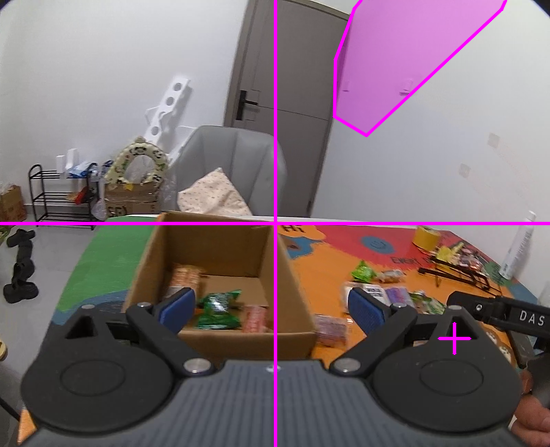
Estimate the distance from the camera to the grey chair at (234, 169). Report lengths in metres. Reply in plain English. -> The depth is 1.116 meters.
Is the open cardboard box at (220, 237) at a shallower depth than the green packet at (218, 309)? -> no
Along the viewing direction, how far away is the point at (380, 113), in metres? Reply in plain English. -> Roughly 1.394 meters.
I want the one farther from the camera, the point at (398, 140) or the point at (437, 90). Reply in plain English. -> The point at (398, 140) is the farther one.
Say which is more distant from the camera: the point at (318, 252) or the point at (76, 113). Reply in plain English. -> The point at (76, 113), I'd say.
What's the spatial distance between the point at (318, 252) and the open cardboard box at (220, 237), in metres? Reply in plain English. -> Roughly 0.239 meters in a straight line.
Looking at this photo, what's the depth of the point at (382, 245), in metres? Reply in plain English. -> The camera is 0.611 meters from the point at (382, 245).
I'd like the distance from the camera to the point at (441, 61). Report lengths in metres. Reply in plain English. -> 0.866 meters, roughly.
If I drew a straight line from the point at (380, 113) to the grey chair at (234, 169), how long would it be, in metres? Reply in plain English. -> I'd say 0.999 meters.
